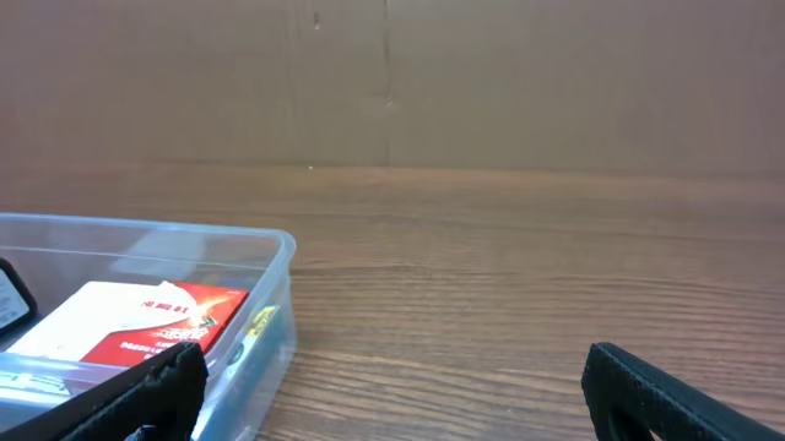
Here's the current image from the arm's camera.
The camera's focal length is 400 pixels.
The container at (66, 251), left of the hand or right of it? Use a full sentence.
To line up with the container at (66, 251), the gripper must shift left.

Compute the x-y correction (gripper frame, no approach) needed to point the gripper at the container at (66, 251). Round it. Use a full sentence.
Aligning the claw with the container at (66, 251) in the end effector's frame takes 29cm to the left and 10cm down.

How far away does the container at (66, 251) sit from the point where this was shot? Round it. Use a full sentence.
The container at (66, 251) is at a depth of 35cm.

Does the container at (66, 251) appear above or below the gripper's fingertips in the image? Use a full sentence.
In the image, the container at (66, 251) is above the gripper's fingertips.

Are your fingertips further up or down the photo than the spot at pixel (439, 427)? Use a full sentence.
The fingertips are further up in the photo.

